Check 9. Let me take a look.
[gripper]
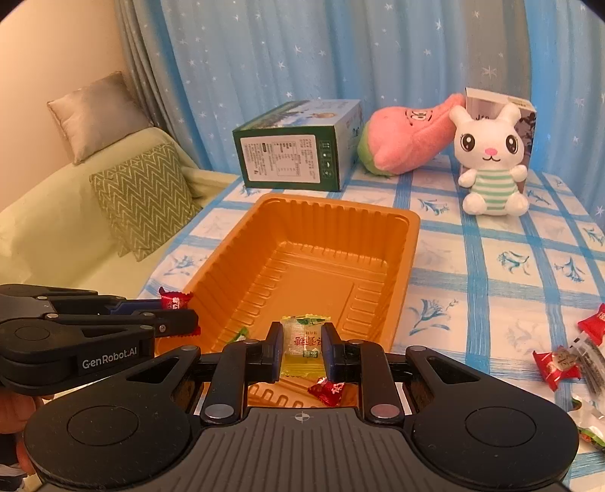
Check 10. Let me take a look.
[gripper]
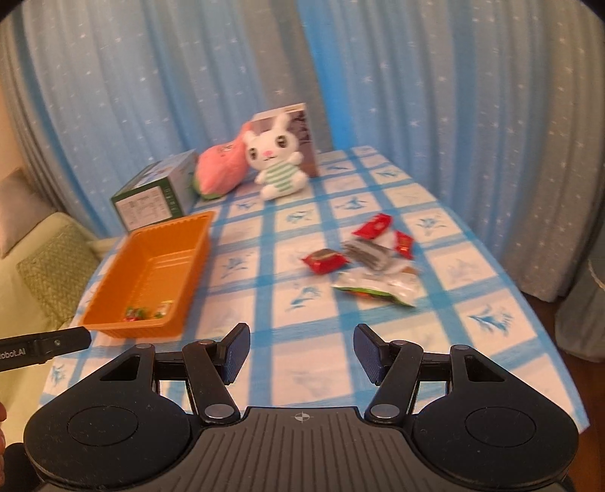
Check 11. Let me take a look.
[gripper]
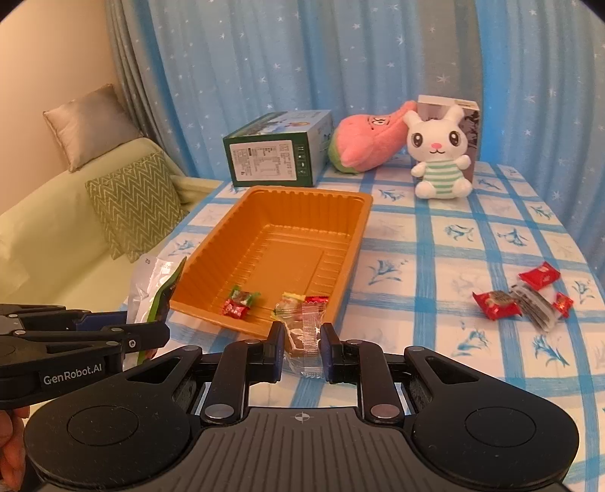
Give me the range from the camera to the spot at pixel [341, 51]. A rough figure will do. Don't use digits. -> twenty-six inches
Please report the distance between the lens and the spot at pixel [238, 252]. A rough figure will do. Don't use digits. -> seventeen inches
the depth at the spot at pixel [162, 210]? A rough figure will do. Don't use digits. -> forty-five inches
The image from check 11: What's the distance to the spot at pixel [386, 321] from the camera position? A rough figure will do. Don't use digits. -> thirteen inches
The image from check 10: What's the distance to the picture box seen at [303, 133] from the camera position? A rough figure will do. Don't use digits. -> twenty-five inches
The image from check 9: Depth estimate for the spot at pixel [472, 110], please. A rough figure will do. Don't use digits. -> fourteen inches
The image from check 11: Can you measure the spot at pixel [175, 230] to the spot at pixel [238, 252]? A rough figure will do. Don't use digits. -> eight inches
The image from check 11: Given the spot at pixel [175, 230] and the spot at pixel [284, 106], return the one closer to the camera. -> the spot at pixel [175, 230]
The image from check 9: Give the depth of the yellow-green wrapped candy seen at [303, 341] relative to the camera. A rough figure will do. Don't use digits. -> five inches
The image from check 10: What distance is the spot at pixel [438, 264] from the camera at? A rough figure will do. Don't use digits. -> fifteen inches
